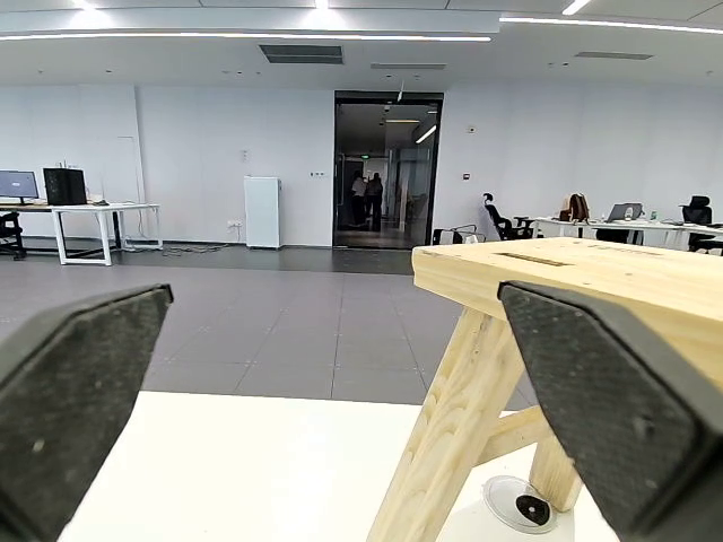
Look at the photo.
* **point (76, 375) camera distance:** 6.1 centimeters
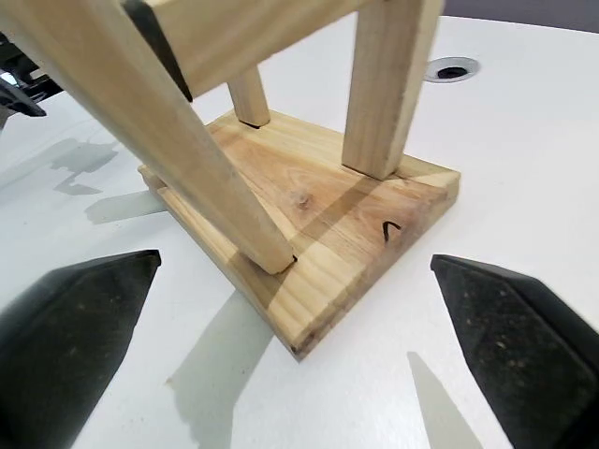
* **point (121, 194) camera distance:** 28.5 centimeters
